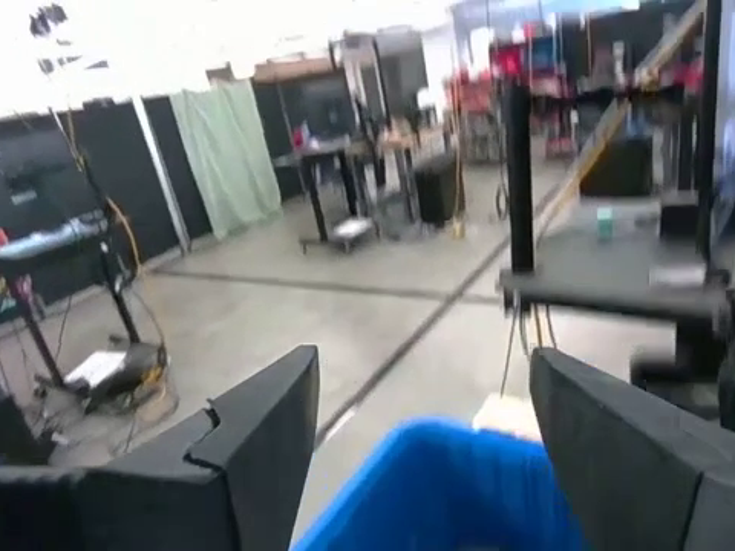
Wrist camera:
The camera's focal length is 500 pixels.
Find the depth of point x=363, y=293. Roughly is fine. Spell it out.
Three hundred sixty-four centimetres
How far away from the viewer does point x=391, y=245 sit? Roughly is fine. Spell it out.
Four hundred fifty-two centimetres
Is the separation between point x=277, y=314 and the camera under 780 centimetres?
Yes
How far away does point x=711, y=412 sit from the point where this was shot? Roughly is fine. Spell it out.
Thirty-five centimetres
